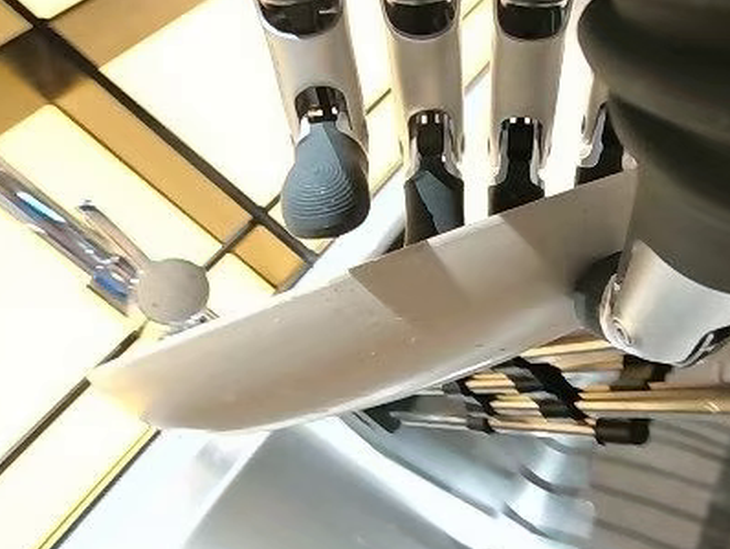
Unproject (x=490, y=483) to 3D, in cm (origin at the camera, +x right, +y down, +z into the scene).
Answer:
(9.6, 16.0, 43.5)

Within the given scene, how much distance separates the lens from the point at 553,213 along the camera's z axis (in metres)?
0.120

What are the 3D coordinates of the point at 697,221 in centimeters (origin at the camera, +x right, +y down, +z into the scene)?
(4.1, -0.7, 6.5)

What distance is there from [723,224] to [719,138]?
0.47 inches

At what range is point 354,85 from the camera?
136mm

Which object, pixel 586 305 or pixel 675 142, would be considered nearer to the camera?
pixel 675 142

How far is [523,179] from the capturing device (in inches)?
6.45

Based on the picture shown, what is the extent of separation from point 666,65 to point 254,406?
108mm

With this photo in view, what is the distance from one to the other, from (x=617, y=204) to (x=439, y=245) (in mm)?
42

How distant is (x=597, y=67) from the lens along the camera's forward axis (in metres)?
0.065

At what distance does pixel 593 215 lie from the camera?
0.120 m

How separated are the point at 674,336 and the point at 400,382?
58mm

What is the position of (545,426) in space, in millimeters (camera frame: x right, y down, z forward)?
(76, 64, 235)

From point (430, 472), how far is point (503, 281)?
0.334 m

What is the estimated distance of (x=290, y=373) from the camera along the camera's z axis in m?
0.128

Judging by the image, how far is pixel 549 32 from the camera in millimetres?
136

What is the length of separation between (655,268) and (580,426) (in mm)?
148

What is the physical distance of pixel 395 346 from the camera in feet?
0.404

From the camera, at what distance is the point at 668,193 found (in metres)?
0.066
